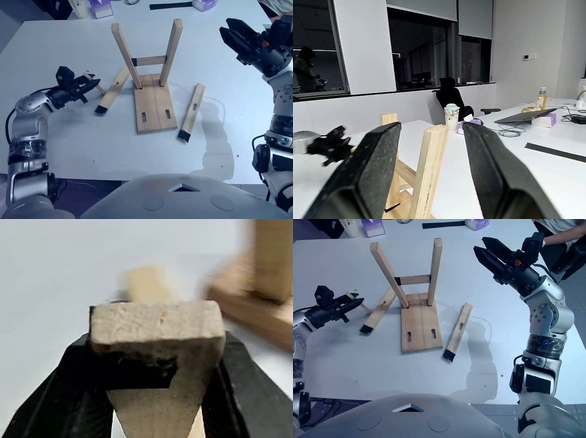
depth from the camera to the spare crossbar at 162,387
7.5 cm or so.
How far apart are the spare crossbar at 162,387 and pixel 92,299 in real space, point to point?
That's roughly 18.1 cm.
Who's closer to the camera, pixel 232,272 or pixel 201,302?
Should be pixel 201,302.
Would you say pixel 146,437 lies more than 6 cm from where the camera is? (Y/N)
Y.
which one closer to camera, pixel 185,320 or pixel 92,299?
Pixel 185,320.
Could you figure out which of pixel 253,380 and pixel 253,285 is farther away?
Pixel 253,285, it's more distant.
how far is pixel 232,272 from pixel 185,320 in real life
That's roughly 17.8 cm.
